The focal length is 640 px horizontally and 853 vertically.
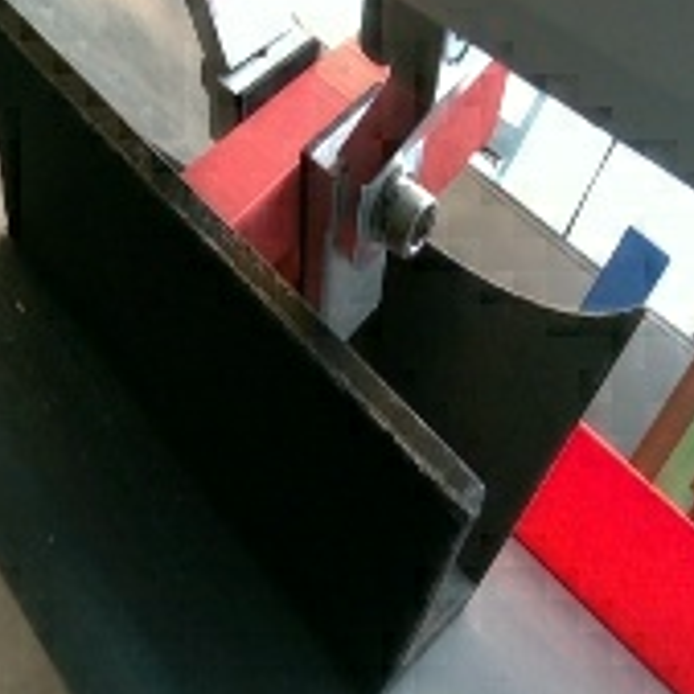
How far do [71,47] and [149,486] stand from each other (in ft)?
0.981

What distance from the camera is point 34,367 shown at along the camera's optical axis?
114 mm

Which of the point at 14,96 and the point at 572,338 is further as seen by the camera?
the point at 572,338

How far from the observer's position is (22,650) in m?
0.066

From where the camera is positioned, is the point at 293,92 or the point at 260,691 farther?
the point at 293,92

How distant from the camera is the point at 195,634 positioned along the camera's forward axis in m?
0.090

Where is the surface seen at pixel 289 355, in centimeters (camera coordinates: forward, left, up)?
(9.1, 0.8, -0.1)

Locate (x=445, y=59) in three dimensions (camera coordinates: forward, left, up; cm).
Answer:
(10.9, -1.6, 3.5)

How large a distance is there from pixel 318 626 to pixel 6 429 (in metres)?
0.058

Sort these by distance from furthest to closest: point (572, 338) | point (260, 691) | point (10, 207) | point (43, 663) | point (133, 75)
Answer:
point (133, 75) > point (572, 338) > point (10, 207) > point (260, 691) > point (43, 663)

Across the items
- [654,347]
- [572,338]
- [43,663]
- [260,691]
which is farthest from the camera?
[654,347]

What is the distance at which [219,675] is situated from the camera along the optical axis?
0.087 metres

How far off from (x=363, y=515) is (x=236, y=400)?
2.7 centimetres

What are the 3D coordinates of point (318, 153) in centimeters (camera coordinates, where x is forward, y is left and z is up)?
(12.1, 0.6, 2.7)

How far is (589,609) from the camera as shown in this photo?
0.988 ft

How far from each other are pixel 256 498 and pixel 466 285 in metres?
0.092

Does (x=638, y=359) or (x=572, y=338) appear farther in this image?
(x=638, y=359)

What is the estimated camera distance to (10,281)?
0.438ft

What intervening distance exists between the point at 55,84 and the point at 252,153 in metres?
0.037

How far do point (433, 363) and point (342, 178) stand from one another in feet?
0.241

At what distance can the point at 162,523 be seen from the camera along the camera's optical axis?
10.5cm

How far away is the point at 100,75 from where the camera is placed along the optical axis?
366mm

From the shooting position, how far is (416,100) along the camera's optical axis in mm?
113
